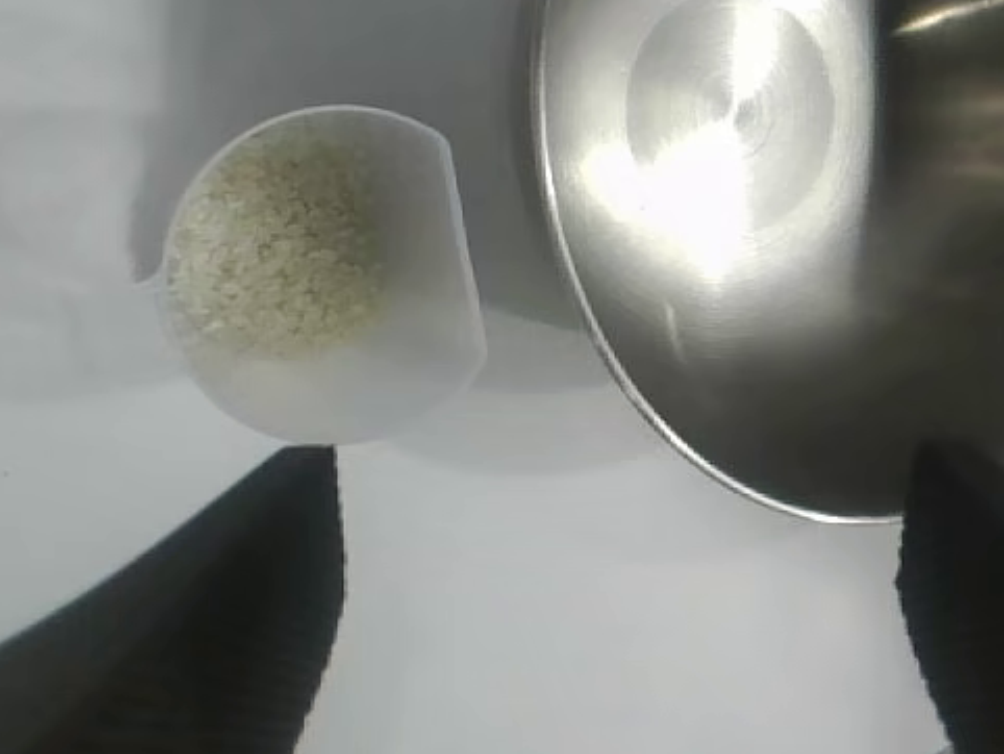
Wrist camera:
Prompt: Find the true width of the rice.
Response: roughly 0.055 metres

